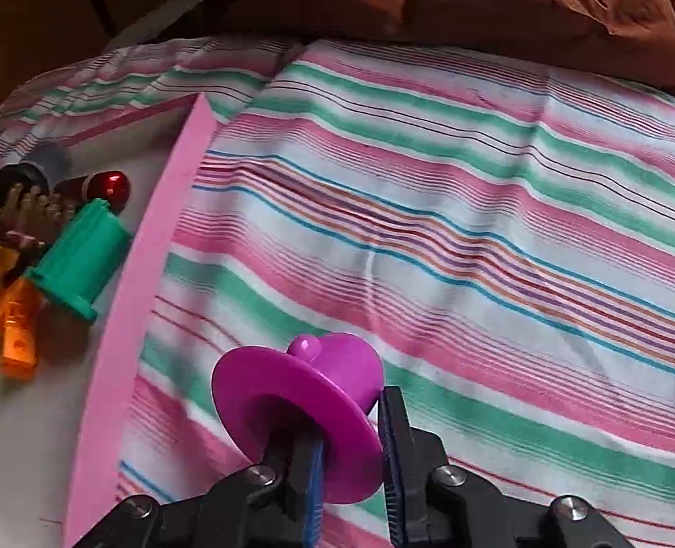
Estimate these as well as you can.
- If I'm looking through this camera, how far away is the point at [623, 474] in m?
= 0.115
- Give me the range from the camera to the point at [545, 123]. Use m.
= 0.229
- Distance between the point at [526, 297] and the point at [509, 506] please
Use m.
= 0.118
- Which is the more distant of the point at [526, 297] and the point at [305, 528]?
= point at [526, 297]
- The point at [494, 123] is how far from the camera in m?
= 0.236
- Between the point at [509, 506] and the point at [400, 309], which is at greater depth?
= point at [400, 309]
